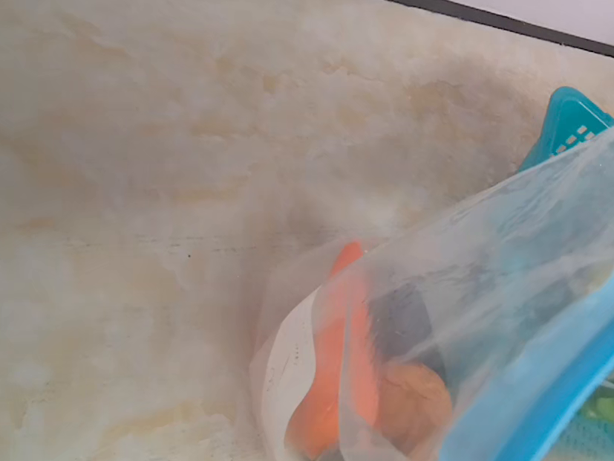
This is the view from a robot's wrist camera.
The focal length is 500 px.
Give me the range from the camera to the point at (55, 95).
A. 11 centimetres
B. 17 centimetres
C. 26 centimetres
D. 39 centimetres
D
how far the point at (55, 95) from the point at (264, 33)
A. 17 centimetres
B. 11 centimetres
A
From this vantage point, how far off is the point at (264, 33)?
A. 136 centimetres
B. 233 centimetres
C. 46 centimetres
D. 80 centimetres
C
